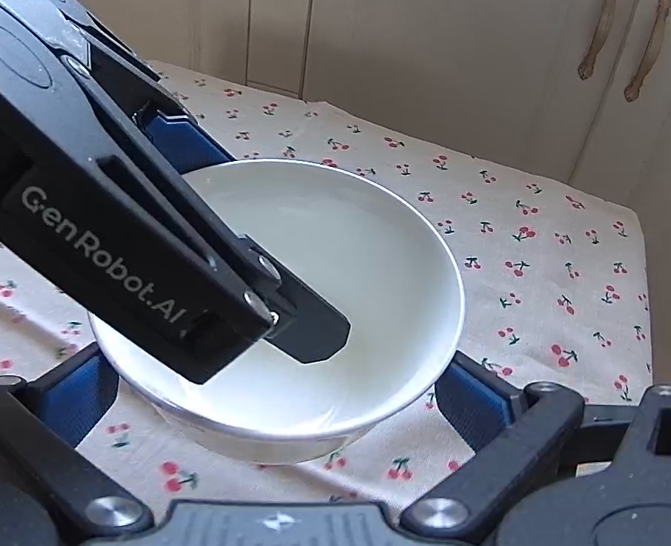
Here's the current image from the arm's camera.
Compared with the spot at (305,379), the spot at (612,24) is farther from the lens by 351 mm.
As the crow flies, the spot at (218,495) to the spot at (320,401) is 92 mm.
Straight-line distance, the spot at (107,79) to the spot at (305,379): 113 mm.
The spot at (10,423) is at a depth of 73 mm.
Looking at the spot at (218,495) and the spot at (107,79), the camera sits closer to the spot at (107,79).
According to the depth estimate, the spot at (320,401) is 166 mm from the camera.
